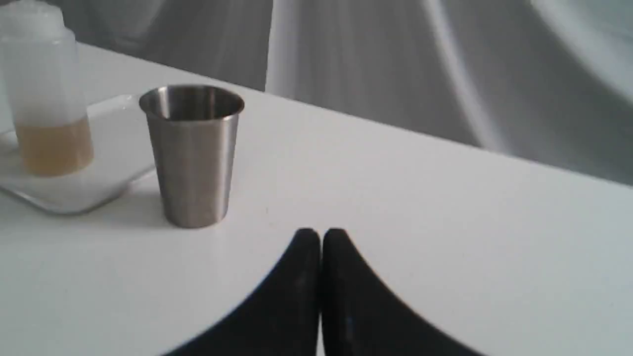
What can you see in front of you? A metal cup stands on a white surface beside a white tray holding a translucent bottle of amber liquid, with a pale grey curtain behind and dark gripper fingers at the bottom.
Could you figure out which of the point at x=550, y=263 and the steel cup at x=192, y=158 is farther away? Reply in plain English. The point at x=550, y=263 lies farther out.
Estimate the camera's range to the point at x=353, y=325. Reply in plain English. Close to 0.070 metres.
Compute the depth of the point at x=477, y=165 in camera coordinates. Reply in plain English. Maybe 0.639 metres.
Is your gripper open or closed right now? Closed, or nearly so.
